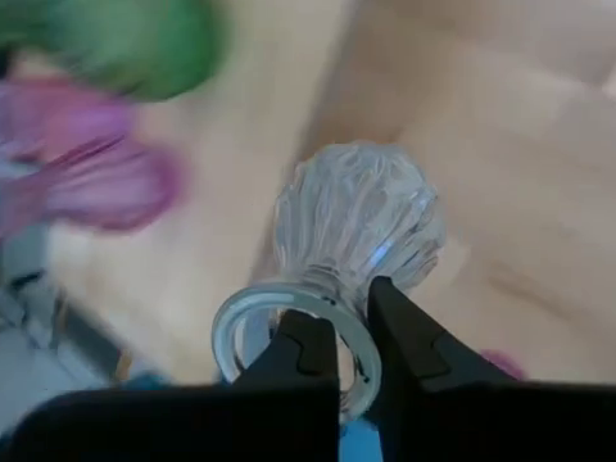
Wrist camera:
From where the picture was taken, the point at [77, 96] is about 0.26 meters away.
From where the picture was taken, the point at [26, 158] is about 0.25 meters away.
From where the picture was taken, the point at [121, 262] is about 0.33 meters away.
From where the picture was taken, the point at [560, 93] is about 0.30 meters away.
